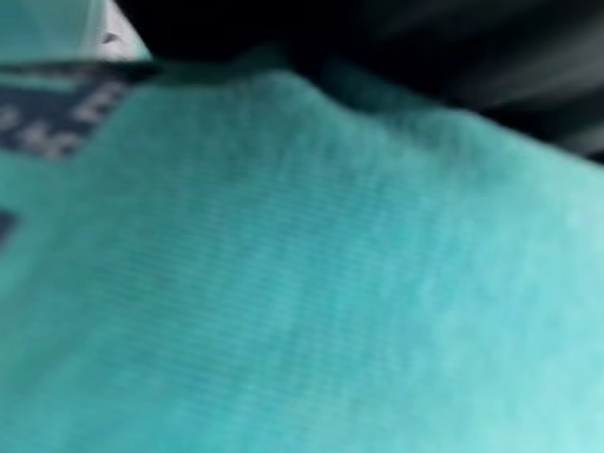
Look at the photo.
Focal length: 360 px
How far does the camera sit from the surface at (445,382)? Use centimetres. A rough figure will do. 5 centimetres
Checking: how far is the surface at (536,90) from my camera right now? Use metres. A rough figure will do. 0.06 metres
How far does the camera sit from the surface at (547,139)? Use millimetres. 68 millimetres
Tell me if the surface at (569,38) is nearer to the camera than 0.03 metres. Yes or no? no
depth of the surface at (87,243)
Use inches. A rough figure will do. 2 inches
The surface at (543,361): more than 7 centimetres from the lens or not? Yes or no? no
